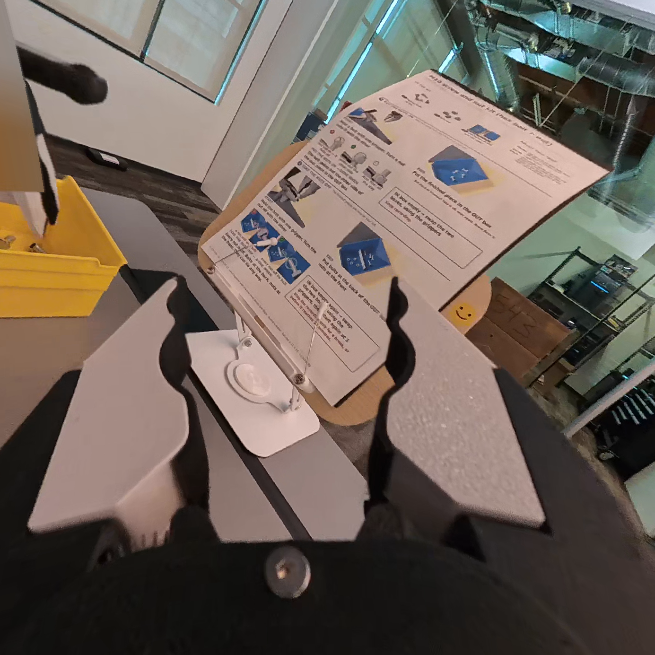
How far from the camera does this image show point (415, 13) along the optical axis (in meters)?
4.05

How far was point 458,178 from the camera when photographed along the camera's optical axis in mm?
442

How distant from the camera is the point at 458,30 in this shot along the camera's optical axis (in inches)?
177.56

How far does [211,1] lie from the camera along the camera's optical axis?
260.4 cm

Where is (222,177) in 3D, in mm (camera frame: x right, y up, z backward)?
(-1011, 1442, -3450)

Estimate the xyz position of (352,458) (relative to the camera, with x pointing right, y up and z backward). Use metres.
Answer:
(0.104, -0.595, -1.822)

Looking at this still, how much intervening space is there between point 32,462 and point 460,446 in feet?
0.26

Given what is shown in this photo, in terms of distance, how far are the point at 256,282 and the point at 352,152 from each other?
20.6 cm

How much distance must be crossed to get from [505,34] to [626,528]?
486.8 centimetres

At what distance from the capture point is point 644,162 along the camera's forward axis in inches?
190.51

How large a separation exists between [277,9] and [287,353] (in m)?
3.62

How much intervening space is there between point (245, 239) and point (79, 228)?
24.0cm

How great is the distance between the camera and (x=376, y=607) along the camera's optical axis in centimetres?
5.0

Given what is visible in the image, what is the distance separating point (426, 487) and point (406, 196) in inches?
16.71

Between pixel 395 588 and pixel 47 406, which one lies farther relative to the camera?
pixel 47 406

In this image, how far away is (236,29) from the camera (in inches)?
112.88

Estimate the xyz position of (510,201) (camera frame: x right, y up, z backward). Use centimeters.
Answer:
(19.3, 13.8, -42.2)

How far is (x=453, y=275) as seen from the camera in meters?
0.41

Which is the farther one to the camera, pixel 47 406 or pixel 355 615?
pixel 47 406

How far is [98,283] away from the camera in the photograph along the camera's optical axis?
445 mm

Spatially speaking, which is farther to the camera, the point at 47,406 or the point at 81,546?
the point at 47,406
